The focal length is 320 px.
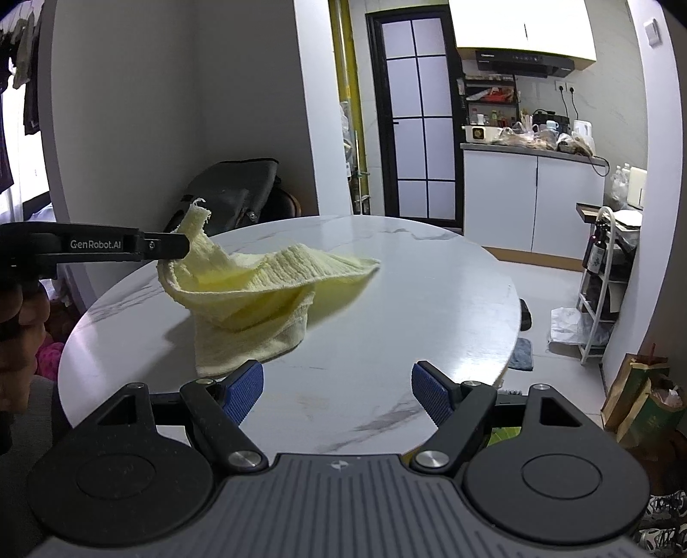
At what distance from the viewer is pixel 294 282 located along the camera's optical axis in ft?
0.876

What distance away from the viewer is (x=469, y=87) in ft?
6.110

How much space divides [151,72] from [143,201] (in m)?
0.483

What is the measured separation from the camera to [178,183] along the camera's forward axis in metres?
1.013

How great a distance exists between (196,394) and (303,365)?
15.3cm

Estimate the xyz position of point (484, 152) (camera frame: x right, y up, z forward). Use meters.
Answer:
(0.890, 0.860, 1.695)

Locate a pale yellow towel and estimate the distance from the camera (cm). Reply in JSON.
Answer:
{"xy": [257, 292], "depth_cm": 23.9}

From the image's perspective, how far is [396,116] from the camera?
2.309m

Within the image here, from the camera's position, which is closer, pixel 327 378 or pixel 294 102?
pixel 327 378

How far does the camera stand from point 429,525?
39 millimetres

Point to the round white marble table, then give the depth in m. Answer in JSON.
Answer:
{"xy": [408, 300], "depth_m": 0.306}

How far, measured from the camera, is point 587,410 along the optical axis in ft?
2.834

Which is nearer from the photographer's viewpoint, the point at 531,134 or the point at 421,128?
the point at 531,134

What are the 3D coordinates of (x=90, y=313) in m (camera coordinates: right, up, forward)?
(-0.355, -0.031, 0.352)

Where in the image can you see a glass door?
(416,125)

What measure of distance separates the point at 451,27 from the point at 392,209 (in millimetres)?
1700

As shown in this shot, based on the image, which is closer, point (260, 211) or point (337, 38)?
point (260, 211)

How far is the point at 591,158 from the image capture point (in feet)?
4.440

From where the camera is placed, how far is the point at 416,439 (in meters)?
0.165

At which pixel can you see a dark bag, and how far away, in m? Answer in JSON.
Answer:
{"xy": [232, 193], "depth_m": 0.898}

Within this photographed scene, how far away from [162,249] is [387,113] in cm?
259.9

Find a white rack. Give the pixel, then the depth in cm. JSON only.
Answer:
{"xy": [601, 279], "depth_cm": 93.7}
